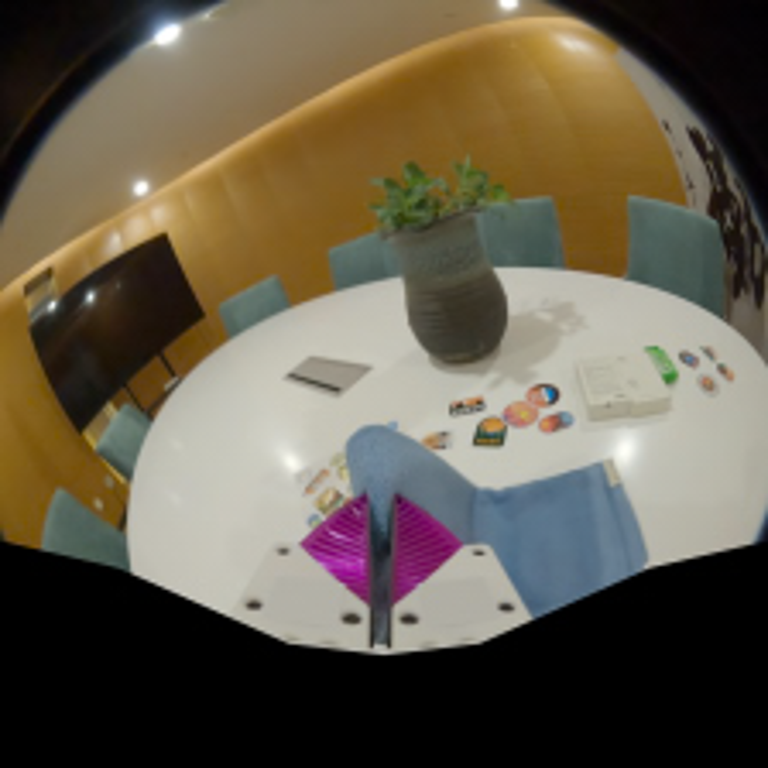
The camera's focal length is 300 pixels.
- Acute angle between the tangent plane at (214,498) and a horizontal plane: 0°
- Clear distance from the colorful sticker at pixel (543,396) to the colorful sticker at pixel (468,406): 0.07 meters
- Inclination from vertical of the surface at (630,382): 90°
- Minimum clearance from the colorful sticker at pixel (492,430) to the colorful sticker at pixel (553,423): 0.05 meters
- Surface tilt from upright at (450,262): 2°
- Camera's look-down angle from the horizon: 30°
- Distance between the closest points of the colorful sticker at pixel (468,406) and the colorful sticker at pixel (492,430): 0.03 meters
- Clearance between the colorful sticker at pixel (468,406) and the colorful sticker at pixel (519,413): 0.05 meters
